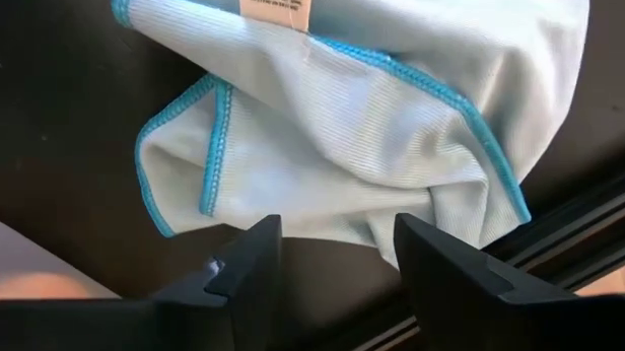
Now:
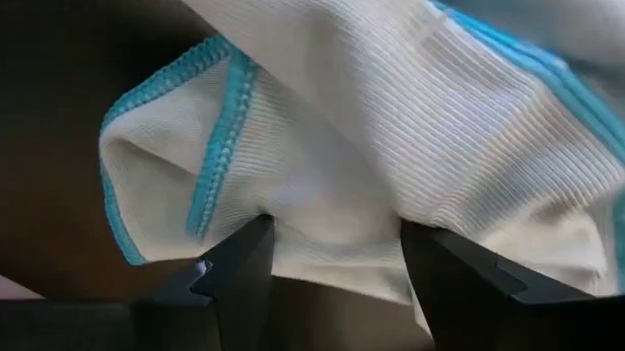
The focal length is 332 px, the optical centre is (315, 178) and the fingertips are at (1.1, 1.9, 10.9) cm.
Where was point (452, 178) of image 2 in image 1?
[359, 138]
